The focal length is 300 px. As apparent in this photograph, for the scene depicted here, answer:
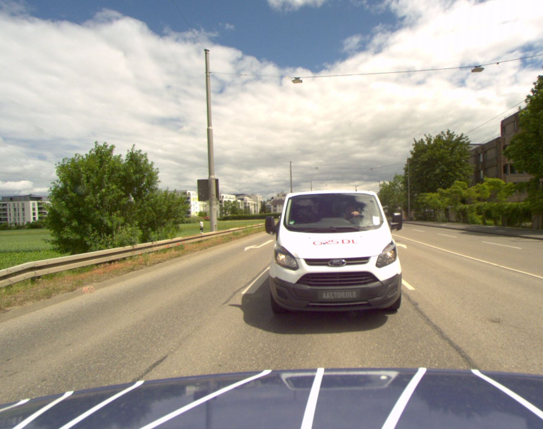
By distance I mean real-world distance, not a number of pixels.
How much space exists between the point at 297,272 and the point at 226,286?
156 inches

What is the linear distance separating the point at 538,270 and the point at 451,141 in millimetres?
44554

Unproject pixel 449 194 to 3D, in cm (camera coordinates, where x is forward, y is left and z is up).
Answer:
(3582, -2318, 262)

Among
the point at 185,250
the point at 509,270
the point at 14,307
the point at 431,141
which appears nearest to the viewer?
the point at 14,307

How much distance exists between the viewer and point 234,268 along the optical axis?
979 centimetres

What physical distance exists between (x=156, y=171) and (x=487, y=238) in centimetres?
1789

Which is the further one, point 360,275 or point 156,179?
point 156,179

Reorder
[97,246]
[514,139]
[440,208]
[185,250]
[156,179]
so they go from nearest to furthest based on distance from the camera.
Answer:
[97,246] < [156,179] < [185,250] < [514,139] < [440,208]

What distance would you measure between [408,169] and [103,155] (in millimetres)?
55857

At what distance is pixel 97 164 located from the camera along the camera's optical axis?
905 cm

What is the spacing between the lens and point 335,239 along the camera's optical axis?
13.2 ft

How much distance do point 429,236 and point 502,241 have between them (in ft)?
14.3

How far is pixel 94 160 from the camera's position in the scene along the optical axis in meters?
9.07

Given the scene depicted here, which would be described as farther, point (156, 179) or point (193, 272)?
point (156, 179)

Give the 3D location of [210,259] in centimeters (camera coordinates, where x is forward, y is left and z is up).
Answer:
(1197, 219, -171)

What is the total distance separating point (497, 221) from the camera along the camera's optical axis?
26869 millimetres

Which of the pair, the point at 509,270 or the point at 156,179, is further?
the point at 156,179

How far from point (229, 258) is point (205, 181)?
7.34 m

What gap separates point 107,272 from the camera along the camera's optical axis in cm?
858

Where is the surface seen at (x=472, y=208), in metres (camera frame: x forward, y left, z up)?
(31.40, -23.26, 0.68)

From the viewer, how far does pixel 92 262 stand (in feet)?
27.8

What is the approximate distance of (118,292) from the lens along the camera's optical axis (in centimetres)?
737

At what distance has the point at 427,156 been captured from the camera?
1707 inches
